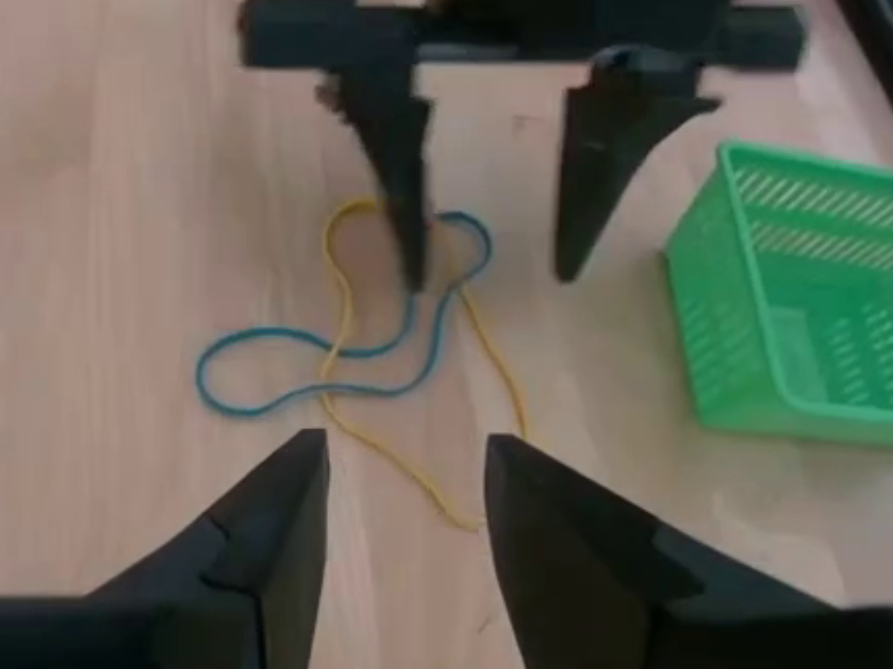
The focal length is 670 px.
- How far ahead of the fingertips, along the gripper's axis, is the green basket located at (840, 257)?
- 21.2 cm
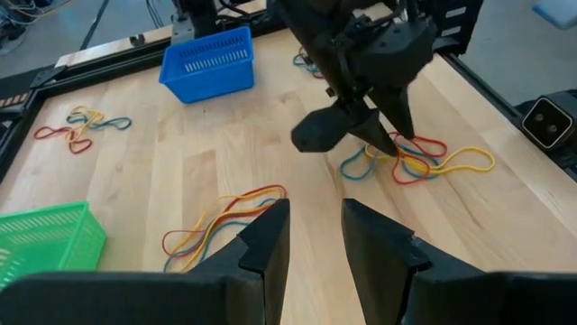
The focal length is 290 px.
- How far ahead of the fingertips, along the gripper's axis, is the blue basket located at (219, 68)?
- 37.0 cm
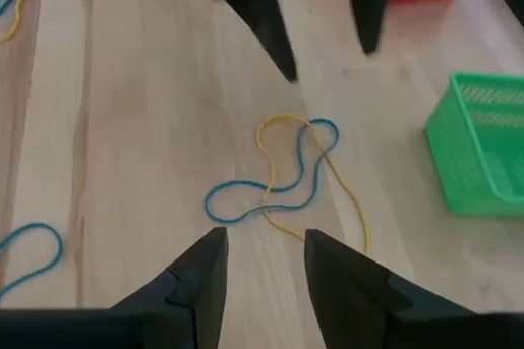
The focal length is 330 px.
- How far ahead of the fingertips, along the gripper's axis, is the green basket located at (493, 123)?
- 20.7 cm
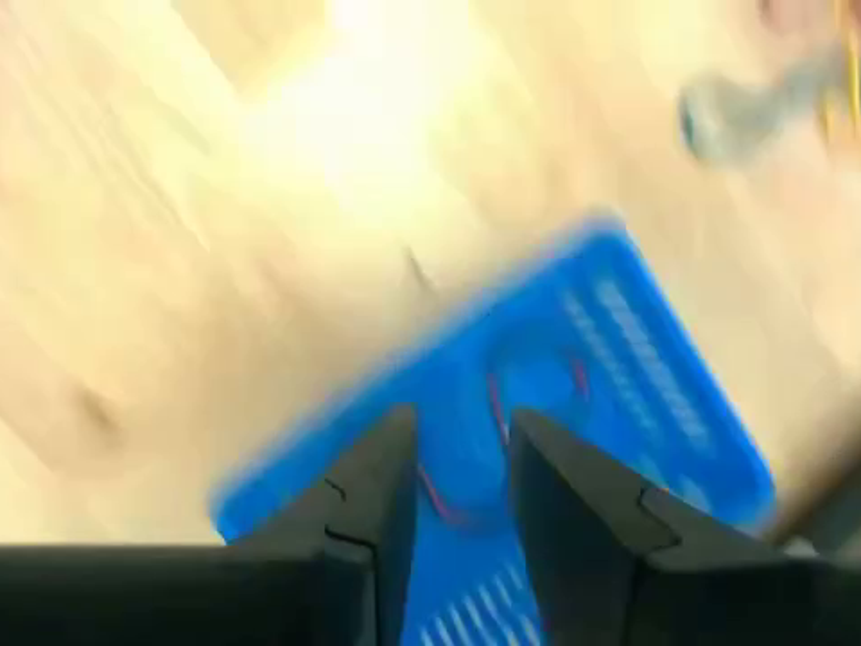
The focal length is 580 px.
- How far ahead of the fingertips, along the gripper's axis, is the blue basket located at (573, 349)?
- 12.5 cm
